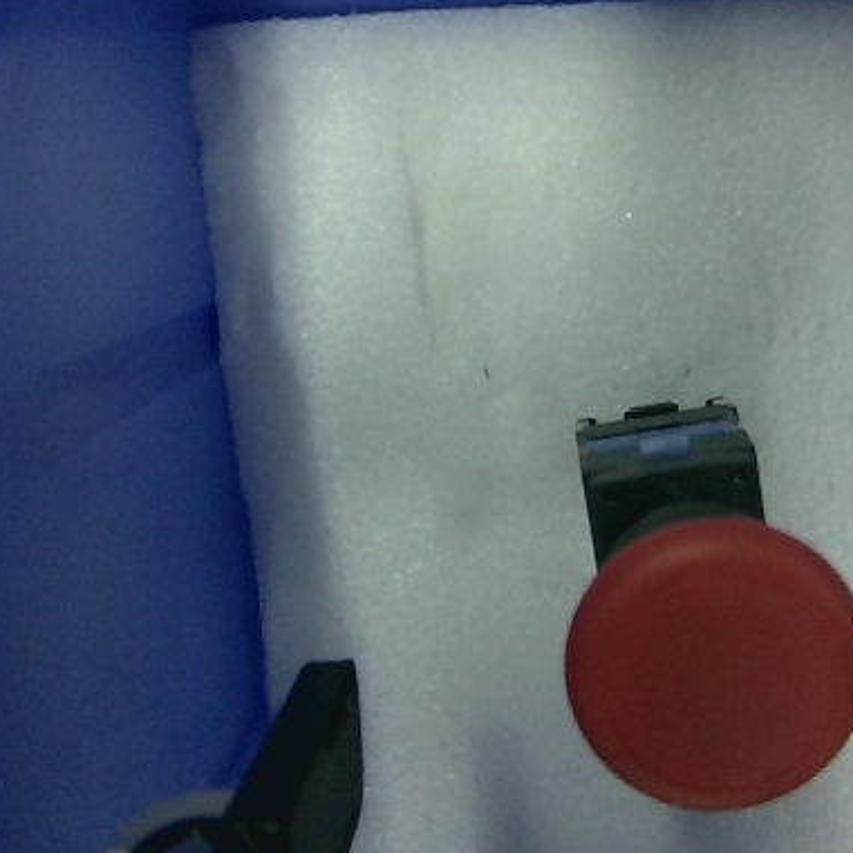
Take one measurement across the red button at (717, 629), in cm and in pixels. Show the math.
True span ≈ 3.7 cm
Opposite edges: (717, 518), (717, 809)
Span in the image = 809 - 518 = 291 px
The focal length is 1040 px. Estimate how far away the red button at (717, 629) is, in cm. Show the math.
Depth = focal length · true span / span in the image = 1040 · 3.7 / 291 = 13.2 cm
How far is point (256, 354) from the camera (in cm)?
19.9
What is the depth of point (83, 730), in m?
0.139
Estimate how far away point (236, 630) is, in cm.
19.6
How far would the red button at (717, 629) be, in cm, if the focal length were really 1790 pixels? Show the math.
Depth = focal length · true span / span in the image = 1790 · 3.7 / 291 = 22.8 cm
